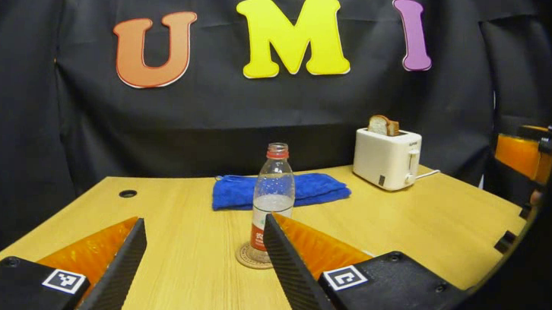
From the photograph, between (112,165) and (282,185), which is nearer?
(282,185)

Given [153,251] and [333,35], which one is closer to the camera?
[153,251]

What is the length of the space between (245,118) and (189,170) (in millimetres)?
259

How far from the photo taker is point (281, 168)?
0.327 m

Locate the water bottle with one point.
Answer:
[272,199]

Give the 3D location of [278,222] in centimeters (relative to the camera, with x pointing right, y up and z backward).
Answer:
(0.4, -4.8, -14.8)

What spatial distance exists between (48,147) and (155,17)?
25.22 inches

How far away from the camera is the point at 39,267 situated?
5.1cm

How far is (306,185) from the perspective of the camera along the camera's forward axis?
626 mm

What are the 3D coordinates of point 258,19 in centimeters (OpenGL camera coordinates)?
(-2.9, 45.3, -62.0)

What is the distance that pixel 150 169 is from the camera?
0.720 m

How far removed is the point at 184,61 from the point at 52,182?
2.210 ft

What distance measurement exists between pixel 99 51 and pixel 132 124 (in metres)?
0.322

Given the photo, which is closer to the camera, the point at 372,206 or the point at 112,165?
the point at 372,206

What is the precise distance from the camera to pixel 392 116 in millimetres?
782

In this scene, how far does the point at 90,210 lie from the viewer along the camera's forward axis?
43.6 cm

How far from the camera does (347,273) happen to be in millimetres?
84

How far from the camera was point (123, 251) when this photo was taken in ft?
0.306
